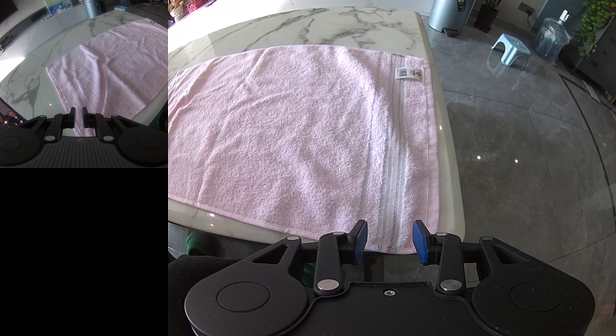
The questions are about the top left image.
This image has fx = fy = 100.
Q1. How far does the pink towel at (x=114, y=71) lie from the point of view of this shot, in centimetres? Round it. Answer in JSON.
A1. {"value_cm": 27}

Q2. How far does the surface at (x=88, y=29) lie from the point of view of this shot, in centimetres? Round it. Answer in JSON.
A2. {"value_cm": 44}

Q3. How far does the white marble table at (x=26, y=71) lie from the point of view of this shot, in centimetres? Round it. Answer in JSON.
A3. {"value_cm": 39}

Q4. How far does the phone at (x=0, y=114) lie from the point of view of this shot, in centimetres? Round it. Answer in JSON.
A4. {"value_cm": 13}

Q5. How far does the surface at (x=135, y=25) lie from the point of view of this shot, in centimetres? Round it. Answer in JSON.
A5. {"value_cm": 38}

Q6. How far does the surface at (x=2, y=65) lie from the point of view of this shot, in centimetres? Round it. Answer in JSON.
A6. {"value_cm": 112}

